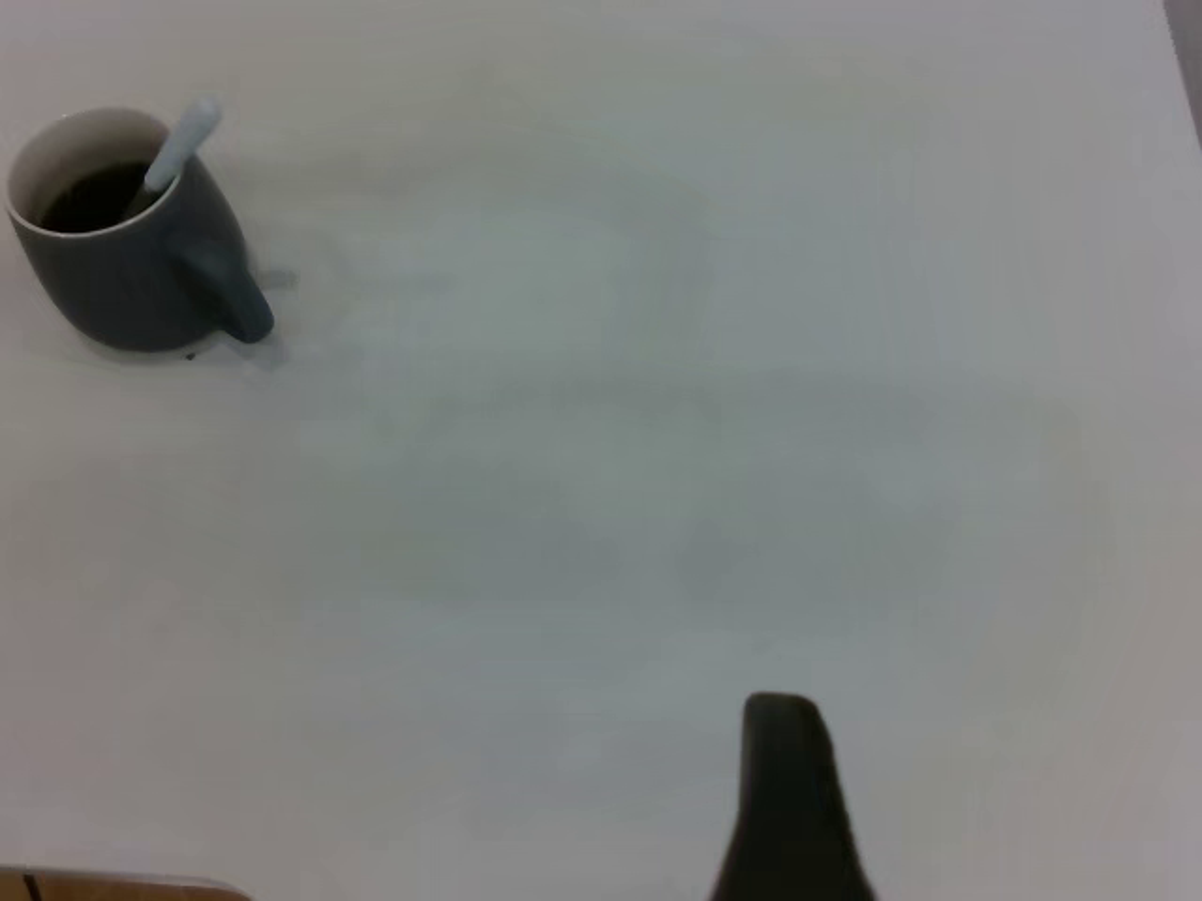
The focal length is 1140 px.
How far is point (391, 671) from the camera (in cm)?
49.4
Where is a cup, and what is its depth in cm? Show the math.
Position in the image: (124, 261)
Edge pixels: (43, 288), (222, 198)
Apparent size = sqrt((222 - 43)^2 + (288 - 198)^2) = 200 px
Actual size ≈ 9.5 cm
Distance = focal length * actual size / apparent size = 1140 * 9.5 / 200 = 54.1 cm
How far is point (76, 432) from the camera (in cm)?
55.6
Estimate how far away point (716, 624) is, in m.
0.502
